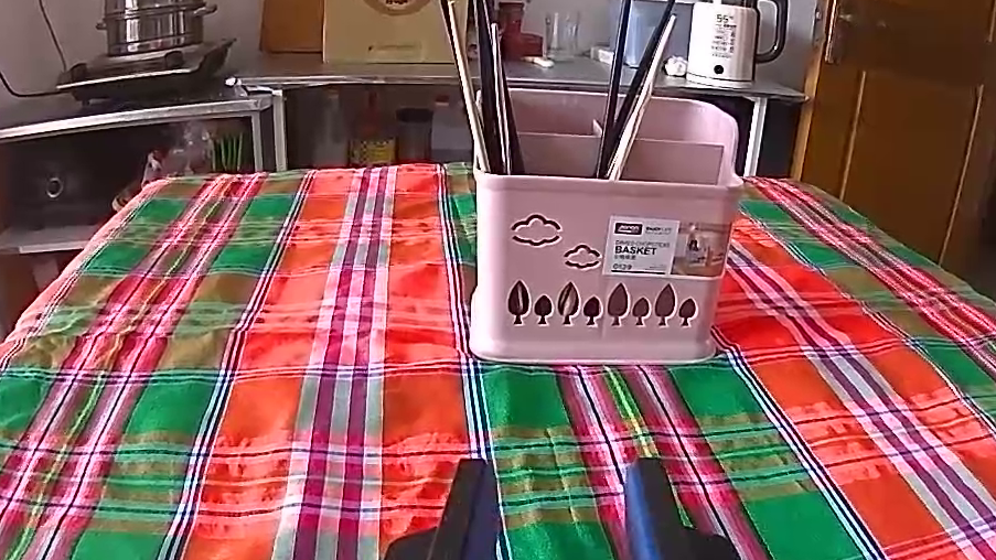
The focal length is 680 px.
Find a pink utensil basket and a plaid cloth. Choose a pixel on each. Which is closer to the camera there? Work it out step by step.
Pink utensil basket: at (589, 270), depth ≈ 37.0 cm
Plaid cloth: at (246, 389), depth ≈ 33.0 cm
Comparison: 33.0 < 37.0
Answer: plaid cloth
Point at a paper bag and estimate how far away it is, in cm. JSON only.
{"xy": [382, 11], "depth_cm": 129.2}
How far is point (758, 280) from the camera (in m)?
0.511
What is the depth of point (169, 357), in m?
0.345
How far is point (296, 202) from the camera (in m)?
0.588
